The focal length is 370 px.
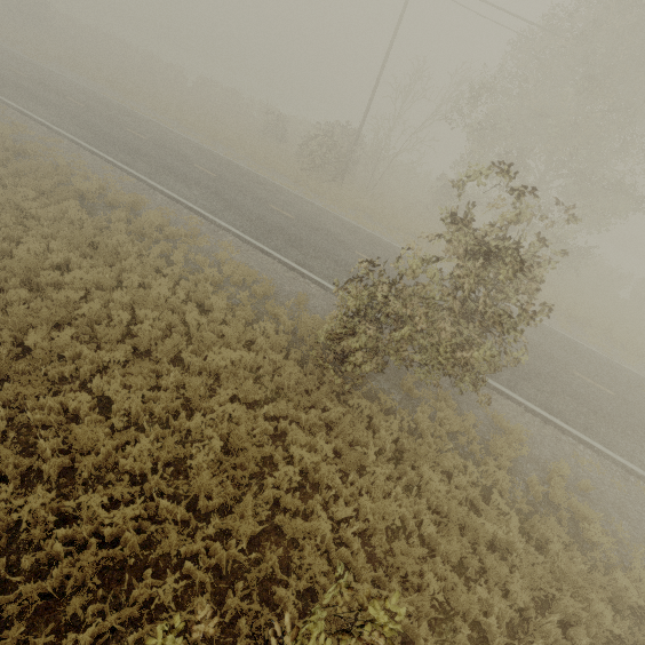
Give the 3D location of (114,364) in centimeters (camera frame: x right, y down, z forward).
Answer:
(-467, 92, 833)

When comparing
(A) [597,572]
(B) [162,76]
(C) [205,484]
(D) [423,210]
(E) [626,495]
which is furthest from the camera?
(B) [162,76]

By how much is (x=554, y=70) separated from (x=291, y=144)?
18638 mm

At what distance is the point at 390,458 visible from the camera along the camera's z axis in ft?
29.1

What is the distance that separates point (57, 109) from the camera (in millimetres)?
19200

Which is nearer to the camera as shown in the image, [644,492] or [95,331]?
[95,331]

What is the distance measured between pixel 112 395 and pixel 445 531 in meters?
7.21

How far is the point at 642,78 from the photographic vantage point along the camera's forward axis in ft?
46.7

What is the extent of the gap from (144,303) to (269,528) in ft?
20.2

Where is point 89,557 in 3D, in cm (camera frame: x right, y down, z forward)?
(-332, 334, 540)

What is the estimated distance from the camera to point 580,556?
802 cm

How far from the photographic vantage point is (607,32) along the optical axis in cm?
1398

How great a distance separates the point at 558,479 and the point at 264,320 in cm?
887

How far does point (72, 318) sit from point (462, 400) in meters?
10.9

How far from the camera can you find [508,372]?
1273cm

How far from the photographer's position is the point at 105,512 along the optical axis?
5.79 metres

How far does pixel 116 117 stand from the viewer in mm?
21107

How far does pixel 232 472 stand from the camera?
22.7 ft

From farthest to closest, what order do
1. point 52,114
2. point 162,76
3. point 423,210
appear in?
point 162,76
point 423,210
point 52,114

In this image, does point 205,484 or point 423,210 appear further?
point 423,210

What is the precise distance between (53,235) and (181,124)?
18331mm

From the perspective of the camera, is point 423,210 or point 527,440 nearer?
point 527,440

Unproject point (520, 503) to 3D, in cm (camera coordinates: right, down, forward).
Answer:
(470, 427, 881)
